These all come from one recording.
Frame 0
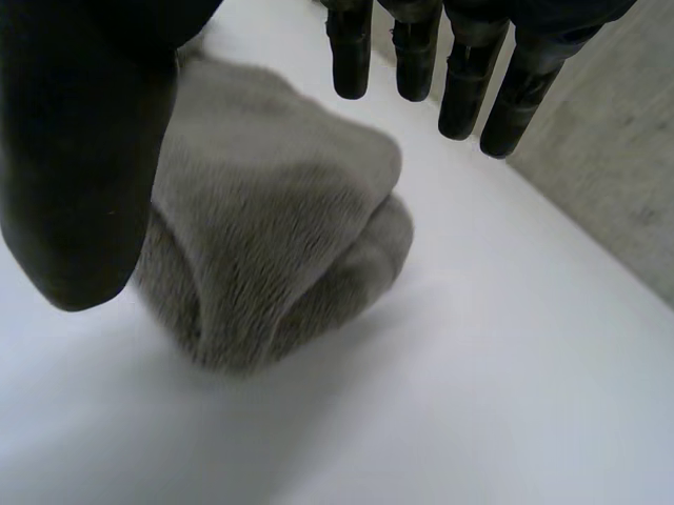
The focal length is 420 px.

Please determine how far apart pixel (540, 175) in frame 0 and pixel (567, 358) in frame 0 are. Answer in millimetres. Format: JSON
{"estimate_mm": 389}

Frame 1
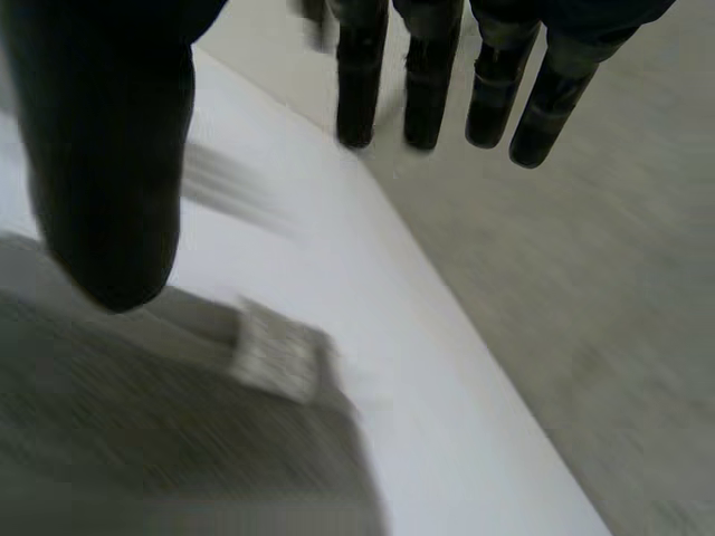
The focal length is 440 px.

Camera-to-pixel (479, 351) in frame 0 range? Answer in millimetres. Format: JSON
{"estimate_mm": 337}

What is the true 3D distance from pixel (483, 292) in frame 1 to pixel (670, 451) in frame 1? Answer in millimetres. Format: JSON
{"estimate_mm": 300}

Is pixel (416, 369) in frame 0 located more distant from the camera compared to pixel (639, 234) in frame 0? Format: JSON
{"estimate": false}

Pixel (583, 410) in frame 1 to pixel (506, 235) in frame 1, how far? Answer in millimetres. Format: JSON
{"estimate_mm": 266}

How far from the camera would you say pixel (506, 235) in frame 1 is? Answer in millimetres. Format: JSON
{"estimate_mm": 680}

